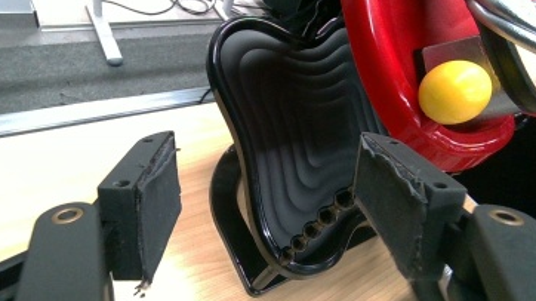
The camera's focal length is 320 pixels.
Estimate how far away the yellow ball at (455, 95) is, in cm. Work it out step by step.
Physical size ≈ 3.0 cm
Opposite edges: (455, 61), (455, 123)
Apparent size = 123 − 61 = 62 px
Distance = focal length × physical size ÷ apparent size = 320 × 3.0 ÷ 62 = 15.5 cm
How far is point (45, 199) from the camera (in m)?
0.405
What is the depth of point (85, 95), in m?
1.335
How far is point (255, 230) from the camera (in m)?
0.334
